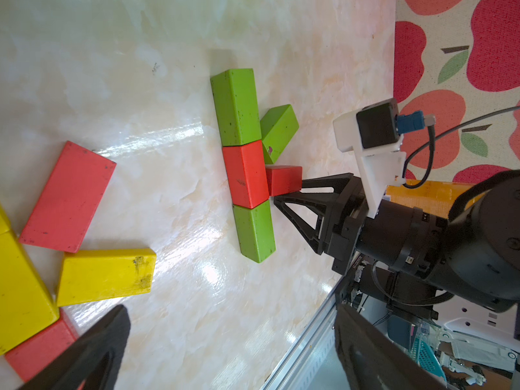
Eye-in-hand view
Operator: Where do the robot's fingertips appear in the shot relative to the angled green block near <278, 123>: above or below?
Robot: Below.
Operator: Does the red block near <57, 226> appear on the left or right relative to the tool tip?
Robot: Left.
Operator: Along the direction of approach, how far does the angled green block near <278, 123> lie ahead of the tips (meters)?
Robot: 0.175 meters.
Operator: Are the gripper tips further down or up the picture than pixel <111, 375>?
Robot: Up.
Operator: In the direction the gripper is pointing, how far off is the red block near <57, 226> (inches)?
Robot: 1.8 inches.
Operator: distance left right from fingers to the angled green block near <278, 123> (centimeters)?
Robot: Right by 4.7 centimeters.
